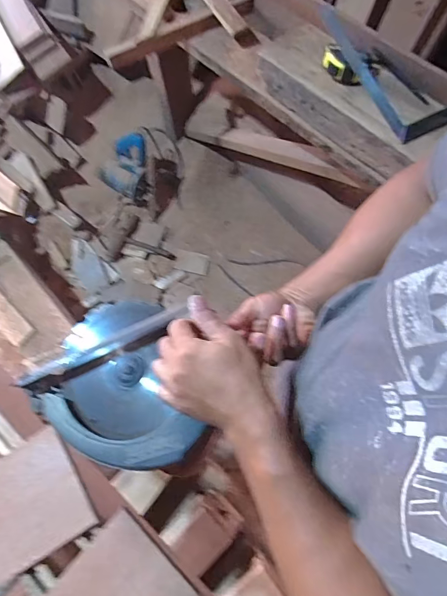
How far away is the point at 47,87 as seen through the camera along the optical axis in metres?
1.343

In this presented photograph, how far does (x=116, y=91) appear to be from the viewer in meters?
1.509

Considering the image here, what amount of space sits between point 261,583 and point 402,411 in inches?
41.46

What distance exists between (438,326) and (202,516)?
1.083 m

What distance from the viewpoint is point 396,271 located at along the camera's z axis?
0.297 meters

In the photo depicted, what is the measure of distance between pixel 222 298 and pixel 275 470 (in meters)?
1.131

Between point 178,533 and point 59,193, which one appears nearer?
point 178,533

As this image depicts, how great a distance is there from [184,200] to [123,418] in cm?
121.8

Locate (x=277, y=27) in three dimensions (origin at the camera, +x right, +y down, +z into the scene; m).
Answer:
(0.122, -0.620, 0.891)

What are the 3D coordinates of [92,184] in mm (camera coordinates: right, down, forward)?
(-529, -458, 1557)

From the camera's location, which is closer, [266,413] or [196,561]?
[266,413]

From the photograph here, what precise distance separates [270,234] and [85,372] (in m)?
1.103

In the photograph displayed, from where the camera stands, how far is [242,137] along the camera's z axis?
3.988ft

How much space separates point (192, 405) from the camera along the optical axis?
0.420 m

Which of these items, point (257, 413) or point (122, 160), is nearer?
point (257, 413)

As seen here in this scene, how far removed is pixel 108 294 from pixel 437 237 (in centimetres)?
131.7

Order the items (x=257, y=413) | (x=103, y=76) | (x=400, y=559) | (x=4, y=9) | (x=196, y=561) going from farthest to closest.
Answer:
1. (x=103, y=76)
2. (x=4, y=9)
3. (x=196, y=561)
4. (x=257, y=413)
5. (x=400, y=559)

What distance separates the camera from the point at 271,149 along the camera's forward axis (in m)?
1.112

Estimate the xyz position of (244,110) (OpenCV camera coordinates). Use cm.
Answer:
(6.5, -58.9, 122.6)

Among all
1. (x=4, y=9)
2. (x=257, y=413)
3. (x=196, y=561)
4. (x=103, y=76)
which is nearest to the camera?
(x=257, y=413)

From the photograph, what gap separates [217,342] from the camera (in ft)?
1.394

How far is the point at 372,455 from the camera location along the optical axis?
312mm

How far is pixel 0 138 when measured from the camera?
135.3 cm
